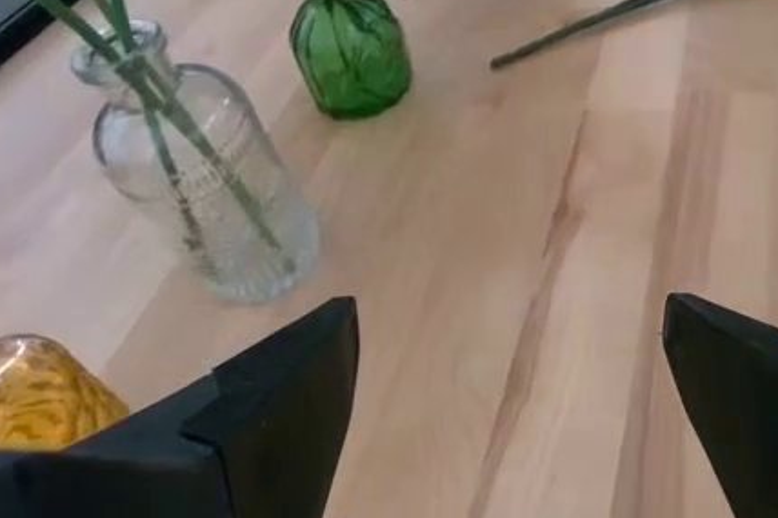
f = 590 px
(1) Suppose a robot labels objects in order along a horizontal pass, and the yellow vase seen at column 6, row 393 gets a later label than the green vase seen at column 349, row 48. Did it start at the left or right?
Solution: Right.
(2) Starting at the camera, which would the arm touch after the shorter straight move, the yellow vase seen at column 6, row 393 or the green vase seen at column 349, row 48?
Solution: The yellow vase.
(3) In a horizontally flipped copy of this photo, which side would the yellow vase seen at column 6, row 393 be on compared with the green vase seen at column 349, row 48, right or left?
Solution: Right.
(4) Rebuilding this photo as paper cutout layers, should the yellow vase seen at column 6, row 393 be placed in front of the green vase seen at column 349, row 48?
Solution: Yes.
